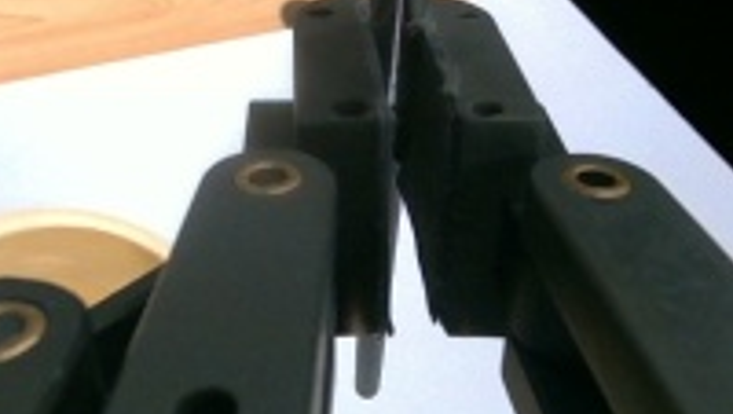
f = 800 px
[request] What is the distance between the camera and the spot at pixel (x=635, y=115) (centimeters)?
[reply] about 59.1 cm
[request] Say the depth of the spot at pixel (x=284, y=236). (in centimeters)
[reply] about 7.1 cm
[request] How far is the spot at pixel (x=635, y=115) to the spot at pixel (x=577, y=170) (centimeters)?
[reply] about 54.5 cm
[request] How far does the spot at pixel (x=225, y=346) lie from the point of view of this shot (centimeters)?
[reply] about 5.9 cm
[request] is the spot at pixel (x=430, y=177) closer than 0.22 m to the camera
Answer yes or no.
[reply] yes
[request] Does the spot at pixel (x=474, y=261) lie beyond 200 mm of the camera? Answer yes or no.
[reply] no
